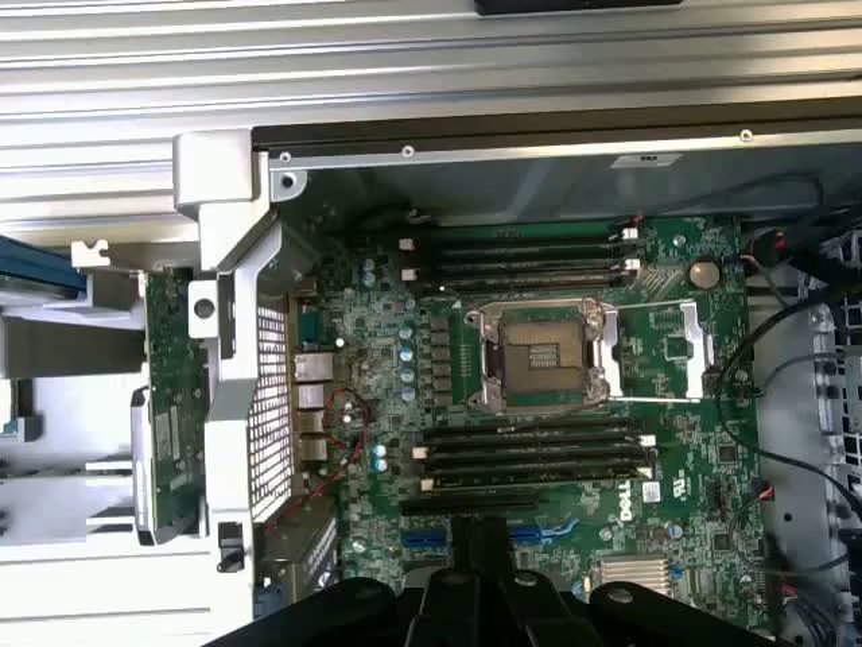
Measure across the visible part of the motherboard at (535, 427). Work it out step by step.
Actual size ≈ 27.8 cm
Endpoints: (301, 434), (716, 423)
Size in the image = √((716 − 301)² + (434 − 423)²) = 415 px
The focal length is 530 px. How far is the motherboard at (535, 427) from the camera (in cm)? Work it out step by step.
Depth = focal length × actual size / size in the image = 530 × 27.8 / 415 = 35.5 cm
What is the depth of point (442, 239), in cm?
36.0
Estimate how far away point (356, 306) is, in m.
0.363
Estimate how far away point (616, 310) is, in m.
0.355
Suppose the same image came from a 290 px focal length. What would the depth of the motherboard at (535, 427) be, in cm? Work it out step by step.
Depth = focal length × actual size / size in the image = 290 × 27.8 / 415 = 19.4 cm
